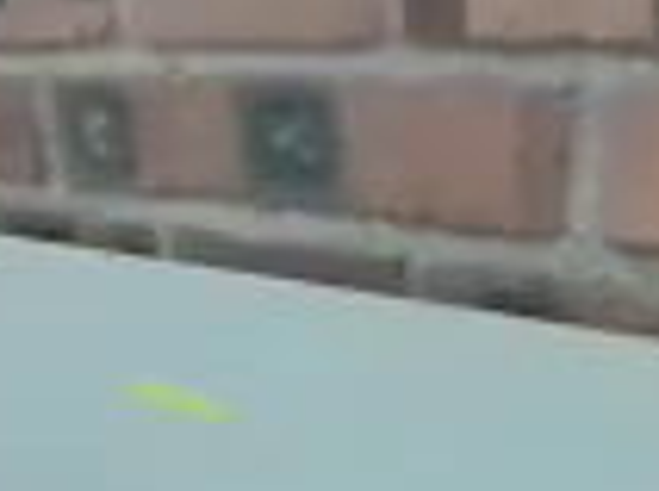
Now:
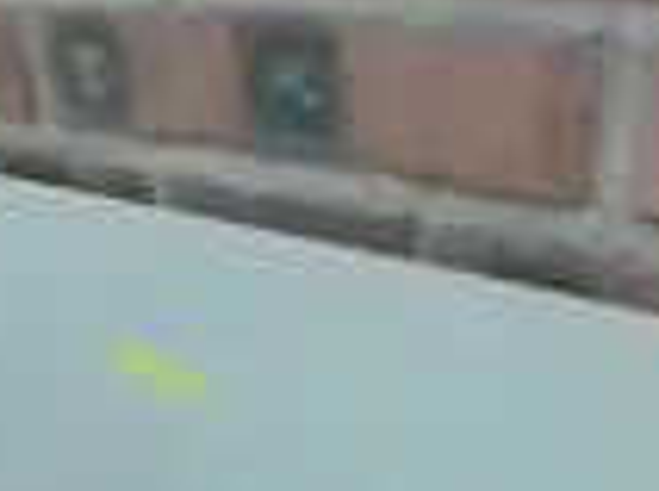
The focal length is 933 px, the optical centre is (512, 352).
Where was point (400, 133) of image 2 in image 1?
[392, 181]
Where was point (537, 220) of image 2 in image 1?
[517, 253]
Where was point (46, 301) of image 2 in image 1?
[70, 343]
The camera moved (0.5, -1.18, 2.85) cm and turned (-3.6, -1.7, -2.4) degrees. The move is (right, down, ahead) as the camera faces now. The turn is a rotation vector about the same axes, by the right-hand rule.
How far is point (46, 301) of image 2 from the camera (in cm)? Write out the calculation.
In image 1: (70, 343)
Lens distortion: too large to triangulate
Depth: about 26.9 cm
